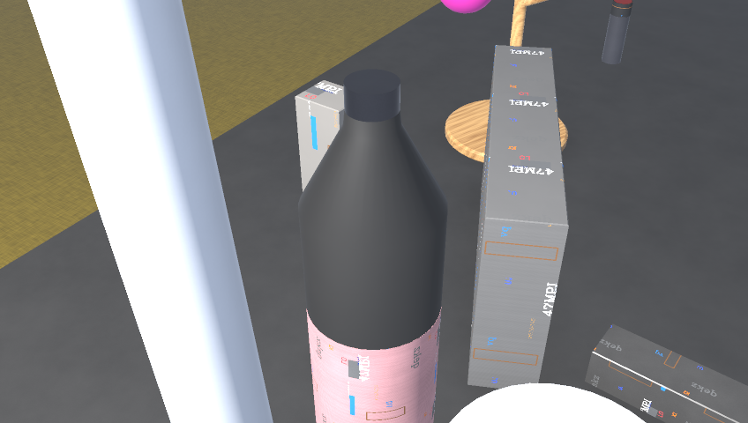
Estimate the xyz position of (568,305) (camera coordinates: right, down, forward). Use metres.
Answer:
(0.185, 0.090, 0.686)

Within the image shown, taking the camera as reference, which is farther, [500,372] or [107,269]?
[107,269]

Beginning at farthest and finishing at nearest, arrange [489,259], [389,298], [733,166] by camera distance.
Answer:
[733,166] → [489,259] → [389,298]

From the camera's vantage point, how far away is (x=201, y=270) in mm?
275

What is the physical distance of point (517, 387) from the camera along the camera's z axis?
58.6 cm

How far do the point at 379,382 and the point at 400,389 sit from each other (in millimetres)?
17

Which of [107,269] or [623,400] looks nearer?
[623,400]

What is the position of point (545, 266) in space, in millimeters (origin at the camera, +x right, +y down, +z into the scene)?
(124, 40, 520)

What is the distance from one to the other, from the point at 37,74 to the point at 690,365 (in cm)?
248.3

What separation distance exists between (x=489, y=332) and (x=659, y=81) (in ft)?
2.184

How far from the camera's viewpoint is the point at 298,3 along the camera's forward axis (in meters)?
3.061

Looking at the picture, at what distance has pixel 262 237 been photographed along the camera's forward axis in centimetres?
77.3

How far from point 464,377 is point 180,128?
432 mm

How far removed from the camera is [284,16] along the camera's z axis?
2.940 meters

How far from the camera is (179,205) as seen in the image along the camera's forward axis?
0.840ft

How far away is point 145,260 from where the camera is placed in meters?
0.266

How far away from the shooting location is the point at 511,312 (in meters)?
0.552
